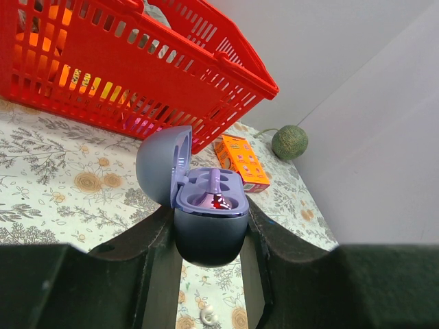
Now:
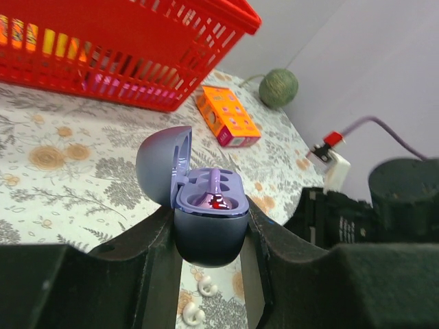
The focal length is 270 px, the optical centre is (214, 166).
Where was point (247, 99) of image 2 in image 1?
[260, 149]
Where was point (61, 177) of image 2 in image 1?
[97, 200]
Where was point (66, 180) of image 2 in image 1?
[100, 203]
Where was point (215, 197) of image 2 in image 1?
moved
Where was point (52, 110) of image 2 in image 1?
[96, 143]
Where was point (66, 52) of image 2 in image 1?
[117, 99]
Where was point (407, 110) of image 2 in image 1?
[407, 175]
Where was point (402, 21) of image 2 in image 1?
[403, 97]
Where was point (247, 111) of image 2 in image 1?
[259, 160]
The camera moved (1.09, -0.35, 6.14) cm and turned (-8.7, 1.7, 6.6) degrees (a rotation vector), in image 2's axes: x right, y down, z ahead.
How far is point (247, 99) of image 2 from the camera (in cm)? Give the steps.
Match in image 1: (260, 149)
Lens distortion: small
Without the rotation = (260, 149) rotated by (8.7, -1.7, -6.6) degrees = (248, 103)
Disparity in y = 103 − 99 = 4 px, too small to triangulate
Depth by eye ≈ 82.6 cm
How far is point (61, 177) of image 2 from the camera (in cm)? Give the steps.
Match in image 1: (97, 200)
Lens distortion: small
Without the rotation = (97, 200) rotated by (8.7, -1.7, -6.6) degrees = (91, 173)
Disparity in x = 91 − 61 = 30 px
Pixels from centre = 91 − 214 = -123 px
Depth = (focal length × move right − pixels from centre × move ahead) ÷ disparity = (270 × 1.09 − (-123) × 6.14) ÷ 30 = (294.3 − (-755.22)) ÷ 30 = 1049.52 ÷ 30 = 35.0 cm
